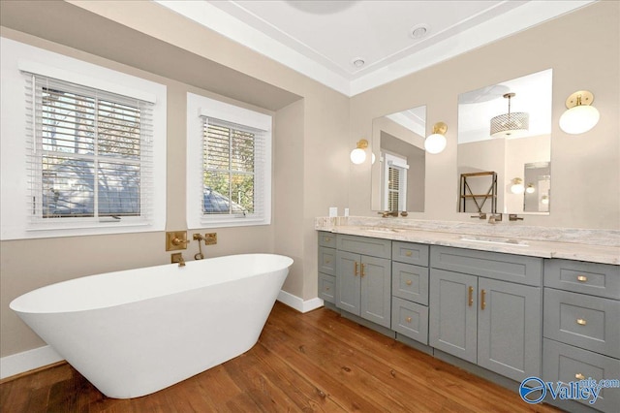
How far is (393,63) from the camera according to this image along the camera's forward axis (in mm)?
2840

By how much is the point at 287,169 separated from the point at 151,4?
183cm

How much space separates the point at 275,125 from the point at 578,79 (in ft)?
9.09

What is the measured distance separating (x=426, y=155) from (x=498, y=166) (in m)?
0.64

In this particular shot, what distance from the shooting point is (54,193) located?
6.38 feet

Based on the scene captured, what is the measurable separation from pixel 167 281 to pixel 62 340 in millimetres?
862

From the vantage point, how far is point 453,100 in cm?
245

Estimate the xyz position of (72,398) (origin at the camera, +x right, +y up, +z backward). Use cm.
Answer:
(-145, -117, -157)

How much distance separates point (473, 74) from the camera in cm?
232

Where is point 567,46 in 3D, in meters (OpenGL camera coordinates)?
(1.88, 1.17, -1.87)

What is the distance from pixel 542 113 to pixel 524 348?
170 cm

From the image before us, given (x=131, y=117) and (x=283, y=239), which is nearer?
(x=131, y=117)

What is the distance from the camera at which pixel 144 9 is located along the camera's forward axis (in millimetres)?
1798

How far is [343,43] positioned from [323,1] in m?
0.58

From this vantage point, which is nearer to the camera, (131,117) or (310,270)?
(131,117)

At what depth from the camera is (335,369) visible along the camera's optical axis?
1883 mm

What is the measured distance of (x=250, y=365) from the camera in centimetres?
192

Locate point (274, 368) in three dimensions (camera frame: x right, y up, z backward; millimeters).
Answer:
(-259, -1190, -1881)

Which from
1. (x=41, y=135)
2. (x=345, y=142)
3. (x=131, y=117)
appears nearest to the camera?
(x=41, y=135)

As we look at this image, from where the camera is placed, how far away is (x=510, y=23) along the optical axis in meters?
2.11

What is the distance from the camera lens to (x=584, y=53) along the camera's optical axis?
1810 mm

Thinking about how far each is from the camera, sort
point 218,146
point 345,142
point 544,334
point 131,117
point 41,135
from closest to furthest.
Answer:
point 544,334 → point 41,135 → point 131,117 → point 218,146 → point 345,142
